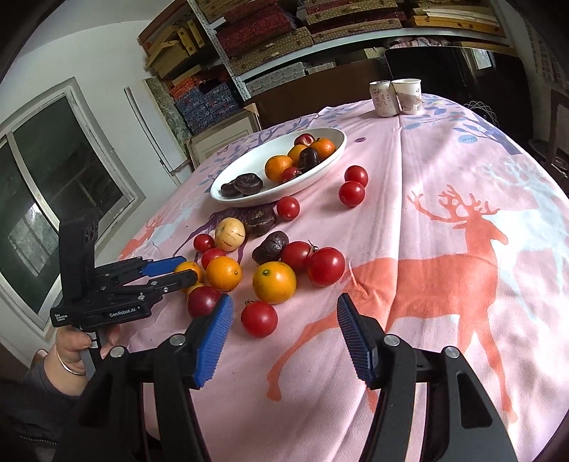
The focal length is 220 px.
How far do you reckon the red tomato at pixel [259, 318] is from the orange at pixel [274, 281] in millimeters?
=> 32 mm
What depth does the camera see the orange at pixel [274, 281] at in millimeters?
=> 170 mm
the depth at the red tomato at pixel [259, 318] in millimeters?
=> 156 mm
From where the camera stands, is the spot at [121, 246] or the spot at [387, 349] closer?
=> The spot at [387, 349]
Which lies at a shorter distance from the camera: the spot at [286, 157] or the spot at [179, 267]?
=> The spot at [179, 267]
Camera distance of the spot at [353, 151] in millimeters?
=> 346 mm
